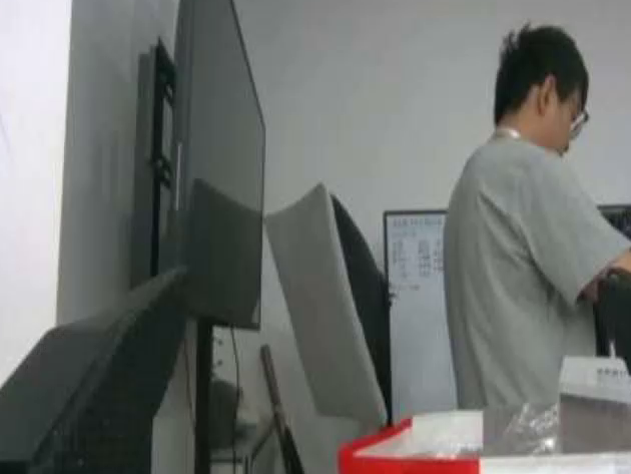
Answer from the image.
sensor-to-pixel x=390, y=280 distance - 2.7 meters
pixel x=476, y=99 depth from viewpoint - 2.9 meters
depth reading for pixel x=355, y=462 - 0.4 meters
